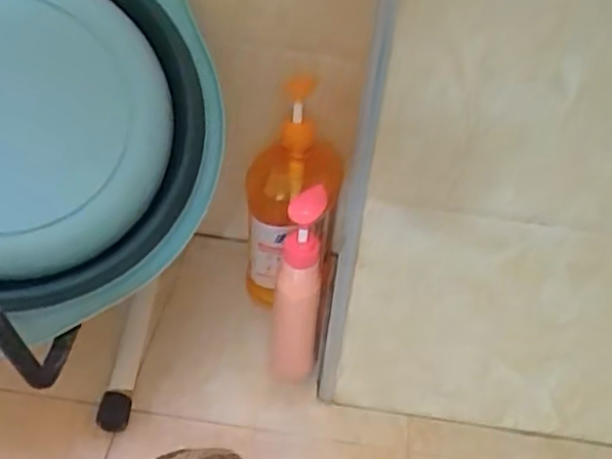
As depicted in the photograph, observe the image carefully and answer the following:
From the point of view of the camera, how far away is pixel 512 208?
0.528 m

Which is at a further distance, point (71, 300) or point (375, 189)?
point (71, 300)

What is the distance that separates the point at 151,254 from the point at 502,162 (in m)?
0.336

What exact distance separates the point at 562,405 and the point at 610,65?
1.255 feet

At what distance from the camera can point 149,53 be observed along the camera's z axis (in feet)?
2.069

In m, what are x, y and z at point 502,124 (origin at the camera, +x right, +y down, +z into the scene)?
(0.143, -0.076, 0.487)

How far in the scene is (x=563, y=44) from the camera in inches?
17.63

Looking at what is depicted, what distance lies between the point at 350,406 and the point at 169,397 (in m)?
0.193

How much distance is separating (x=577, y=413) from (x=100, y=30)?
603mm

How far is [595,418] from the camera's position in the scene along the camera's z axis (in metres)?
0.689

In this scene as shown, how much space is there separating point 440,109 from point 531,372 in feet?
1.038

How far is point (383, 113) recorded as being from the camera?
50.4 centimetres

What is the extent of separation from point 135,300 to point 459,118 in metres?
0.461

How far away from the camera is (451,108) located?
48.7 cm

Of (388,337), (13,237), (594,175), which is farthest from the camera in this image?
(388,337)

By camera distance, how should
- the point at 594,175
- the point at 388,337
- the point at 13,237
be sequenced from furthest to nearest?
the point at 388,337 > the point at 13,237 > the point at 594,175

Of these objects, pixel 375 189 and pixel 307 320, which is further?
pixel 307 320

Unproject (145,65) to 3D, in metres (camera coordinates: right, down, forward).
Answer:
(-0.150, -0.153, 0.634)

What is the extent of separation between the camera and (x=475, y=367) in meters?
0.668

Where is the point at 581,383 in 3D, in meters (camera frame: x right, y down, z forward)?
(0.276, 0.154, 0.665)

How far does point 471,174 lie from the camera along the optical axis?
51.2 centimetres

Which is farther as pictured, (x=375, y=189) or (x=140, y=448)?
(x=140, y=448)

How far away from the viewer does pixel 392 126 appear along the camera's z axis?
19.75 inches
